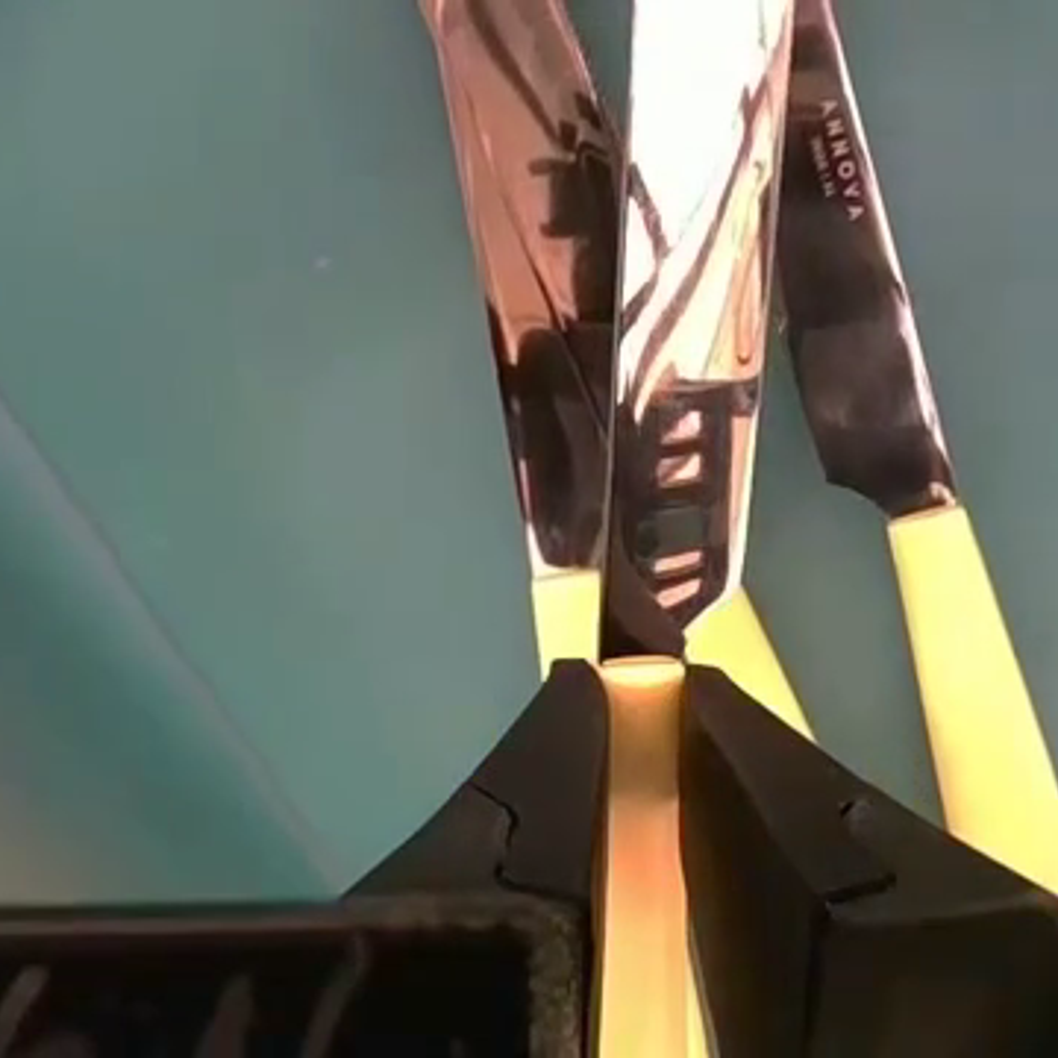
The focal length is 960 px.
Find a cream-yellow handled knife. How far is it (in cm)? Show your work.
Location: (853, 342)
Edge pixels: (832, 481), (944, 448)
Apparent size = sqrt((944 - 832)^2 + (481 - 448)^2) = 117 px
True size: about 1.5 cm
Distance = focal length * true size / apparent size = 960 * 1.5 / 117 = 12.3 cm
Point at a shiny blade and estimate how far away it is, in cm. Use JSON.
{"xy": [533, 142], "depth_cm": 11.5}
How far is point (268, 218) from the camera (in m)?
0.134
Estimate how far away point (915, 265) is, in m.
0.123
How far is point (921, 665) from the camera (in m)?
0.140
